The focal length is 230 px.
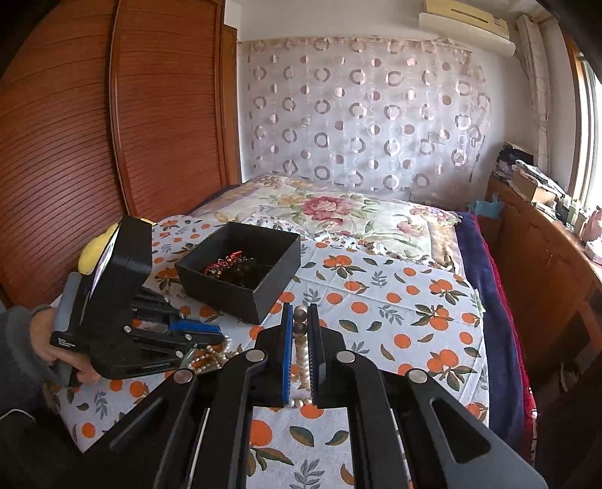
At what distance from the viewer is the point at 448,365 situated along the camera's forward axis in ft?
0.650

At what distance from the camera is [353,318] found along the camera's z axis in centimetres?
27.0

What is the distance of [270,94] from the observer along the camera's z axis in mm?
1836

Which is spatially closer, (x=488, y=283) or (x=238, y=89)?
(x=488, y=283)

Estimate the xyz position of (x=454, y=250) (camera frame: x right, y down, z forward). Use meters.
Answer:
(0.697, -0.016, 0.877)

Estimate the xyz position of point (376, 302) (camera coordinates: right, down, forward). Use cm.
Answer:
(10.1, 6.4, 29.0)

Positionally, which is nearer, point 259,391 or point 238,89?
point 259,391

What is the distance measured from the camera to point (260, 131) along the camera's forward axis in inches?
82.28

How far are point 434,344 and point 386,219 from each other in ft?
3.117

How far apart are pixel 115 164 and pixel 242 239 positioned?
841mm

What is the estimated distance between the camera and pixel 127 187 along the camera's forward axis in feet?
2.510

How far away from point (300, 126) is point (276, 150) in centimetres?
35.9

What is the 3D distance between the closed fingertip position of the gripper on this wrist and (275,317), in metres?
0.152

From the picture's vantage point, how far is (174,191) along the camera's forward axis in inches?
41.15

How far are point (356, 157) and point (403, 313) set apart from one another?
194.5cm

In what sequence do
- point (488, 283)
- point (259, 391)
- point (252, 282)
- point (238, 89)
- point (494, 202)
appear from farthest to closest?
point (238, 89) → point (494, 202) → point (488, 283) → point (252, 282) → point (259, 391)

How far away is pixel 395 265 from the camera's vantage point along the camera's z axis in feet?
1.164

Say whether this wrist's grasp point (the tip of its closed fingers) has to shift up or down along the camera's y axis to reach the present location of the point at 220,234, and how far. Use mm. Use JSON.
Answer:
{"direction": "up", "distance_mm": 67}

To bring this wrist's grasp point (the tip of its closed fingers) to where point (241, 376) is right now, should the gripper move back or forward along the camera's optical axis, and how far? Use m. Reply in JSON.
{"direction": "back", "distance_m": 0.061}

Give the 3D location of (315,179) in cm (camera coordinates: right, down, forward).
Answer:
(15.6, -72.1, 218.1)

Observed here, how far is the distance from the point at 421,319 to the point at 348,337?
0.335 feet

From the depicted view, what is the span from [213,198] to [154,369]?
1.256 m

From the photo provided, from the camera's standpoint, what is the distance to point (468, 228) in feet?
3.285

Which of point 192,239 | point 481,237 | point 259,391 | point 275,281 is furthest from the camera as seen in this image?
point 481,237

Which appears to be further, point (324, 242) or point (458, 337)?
point (324, 242)

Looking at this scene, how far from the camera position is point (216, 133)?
3.993ft

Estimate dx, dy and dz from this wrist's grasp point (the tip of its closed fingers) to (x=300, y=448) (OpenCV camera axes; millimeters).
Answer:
(-1, 127, 15)
